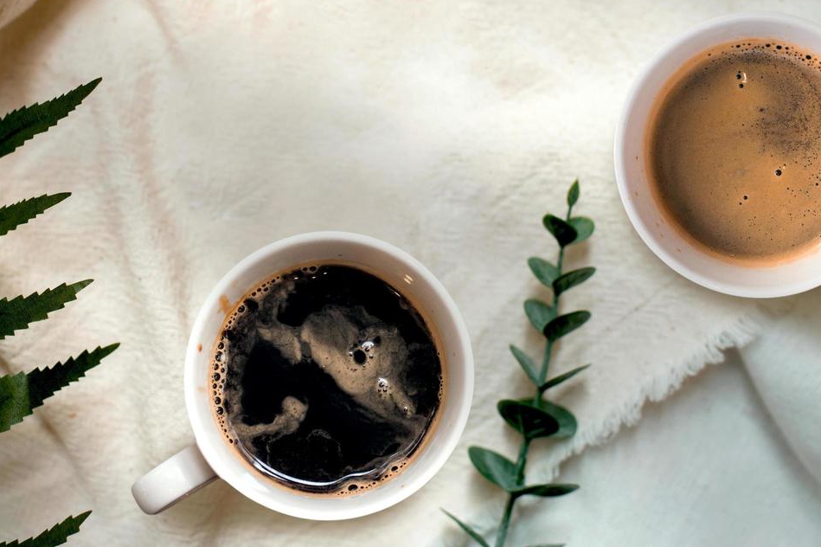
Between the black coffee seen at x=325, y=378 and the white ceramic mug seen at x=225, y=454, what's the distance? (Unit: mm)
39 mm
Tell me how far it is between the crema on coffee seen at x=759, y=150 and the leaf stem seen at x=537, y=401. (Unit: mm)
104 mm
Tell me if the cup rim seen at x=333, y=503 is beyond 200 mm from the camera. (yes/no)
Yes
What is the depth value of the black coffee seen at x=325, y=378? (Unit: mm)
445 mm
Find the distance between the white ceramic mug seen at x=225, y=454 and the camera. (Unit: mm)
429 mm
I want to know how far the crema on coffee seen at x=759, y=150 is from the camera. (Unit: mm)
452 mm
Please report the distance between the lens and the spot at pixel x=178, y=233. (Unit: mm)
454 mm
